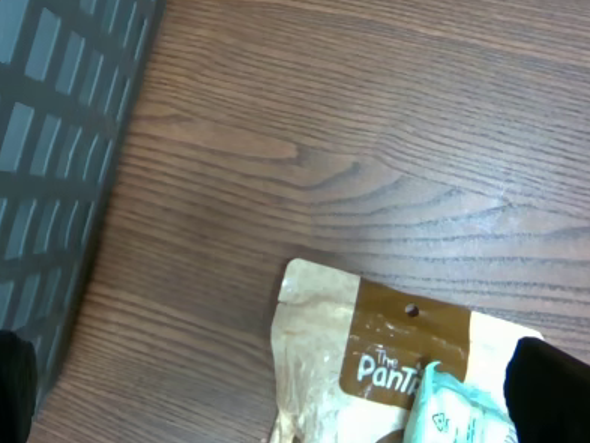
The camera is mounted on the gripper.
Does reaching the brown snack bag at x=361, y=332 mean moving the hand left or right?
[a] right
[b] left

a

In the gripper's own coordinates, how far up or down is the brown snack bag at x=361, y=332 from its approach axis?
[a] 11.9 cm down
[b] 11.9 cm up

a

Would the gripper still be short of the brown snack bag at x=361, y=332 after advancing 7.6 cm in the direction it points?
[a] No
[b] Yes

b

